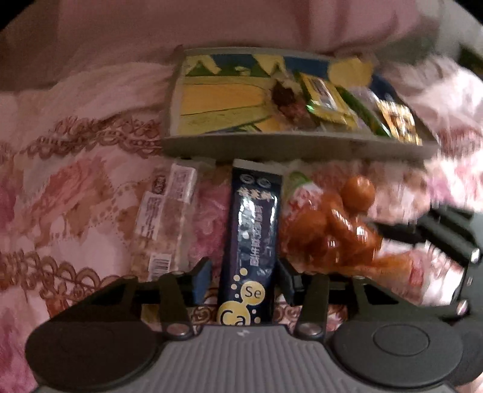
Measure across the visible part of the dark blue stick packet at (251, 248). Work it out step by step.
Actual size ≈ 3.2 cm
Endpoints: (228, 246), (276, 252)
Apparent size = √((276 − 228)² + (252 − 246)²) = 48 px
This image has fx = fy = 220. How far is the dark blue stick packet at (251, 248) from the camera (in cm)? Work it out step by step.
Distance = focal length × actual size ÷ apparent size = 220 × 3.2 ÷ 48 = 14.7 cm
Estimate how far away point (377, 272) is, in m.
0.130
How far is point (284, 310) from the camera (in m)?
0.137
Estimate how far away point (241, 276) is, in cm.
13.5
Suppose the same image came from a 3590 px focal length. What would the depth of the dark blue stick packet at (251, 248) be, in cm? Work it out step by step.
Distance = focal length × actual size ÷ apparent size = 3590 × 3.2 ÷ 48 = 239.3 cm
